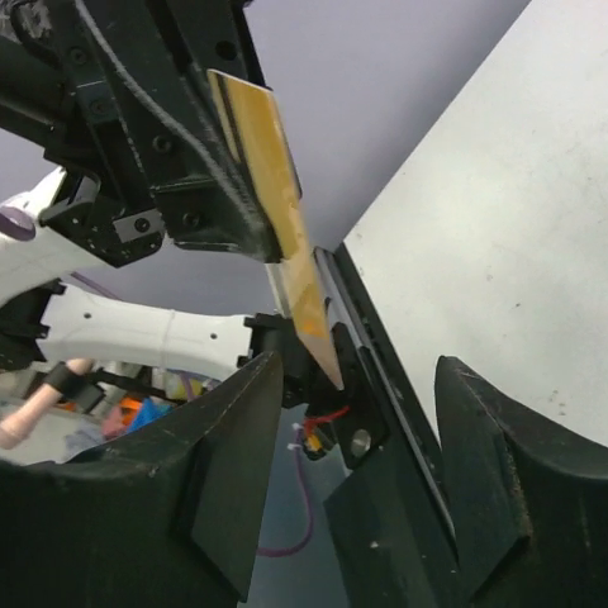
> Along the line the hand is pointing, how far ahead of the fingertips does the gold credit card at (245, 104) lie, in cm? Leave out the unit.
5.2
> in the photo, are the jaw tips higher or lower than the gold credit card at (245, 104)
lower
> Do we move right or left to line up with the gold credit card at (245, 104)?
left
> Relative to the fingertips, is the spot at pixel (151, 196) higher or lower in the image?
higher
